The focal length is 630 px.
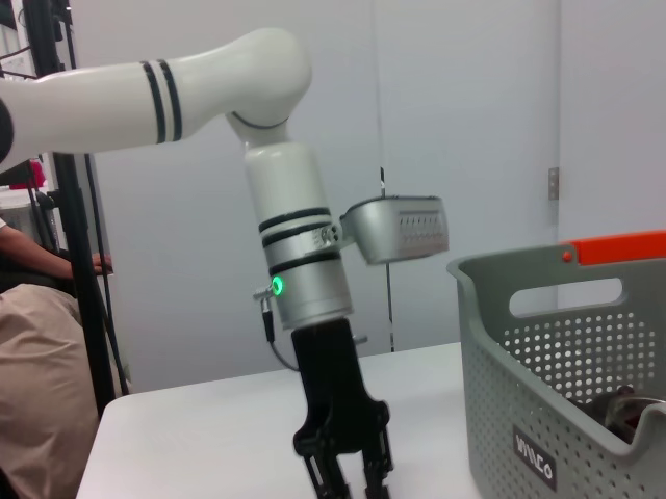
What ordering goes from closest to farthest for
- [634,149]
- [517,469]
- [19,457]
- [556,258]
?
1. [517,469]
2. [556,258]
3. [634,149]
4. [19,457]

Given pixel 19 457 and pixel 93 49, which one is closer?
pixel 93 49

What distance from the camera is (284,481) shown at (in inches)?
22.96

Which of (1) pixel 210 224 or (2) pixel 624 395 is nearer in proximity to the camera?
(2) pixel 624 395

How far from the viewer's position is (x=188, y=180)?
86.1 centimetres

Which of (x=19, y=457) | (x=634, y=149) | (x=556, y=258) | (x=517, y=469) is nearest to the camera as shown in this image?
(x=517, y=469)

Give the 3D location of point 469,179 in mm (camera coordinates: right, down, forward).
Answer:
(184, -103, 892)

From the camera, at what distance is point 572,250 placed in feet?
1.919

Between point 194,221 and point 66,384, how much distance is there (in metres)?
0.590

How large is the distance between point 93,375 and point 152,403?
44.3 cm

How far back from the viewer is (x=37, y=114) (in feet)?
1.334

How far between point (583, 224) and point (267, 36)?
0.532m

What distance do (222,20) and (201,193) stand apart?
0.227 m

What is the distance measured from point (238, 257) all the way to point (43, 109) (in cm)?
49.8

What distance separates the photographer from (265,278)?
0.904 meters

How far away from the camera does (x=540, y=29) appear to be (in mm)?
838

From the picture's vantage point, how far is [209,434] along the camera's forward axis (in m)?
0.678

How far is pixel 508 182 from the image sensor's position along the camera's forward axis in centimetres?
89.2

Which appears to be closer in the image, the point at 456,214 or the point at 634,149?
the point at 634,149

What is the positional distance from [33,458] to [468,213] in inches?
36.44

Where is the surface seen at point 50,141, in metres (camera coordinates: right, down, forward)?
(-0.189, -0.073, 0.418)

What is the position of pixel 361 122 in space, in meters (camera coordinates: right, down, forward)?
(0.030, -0.178, 0.863)

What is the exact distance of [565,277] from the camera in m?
0.587
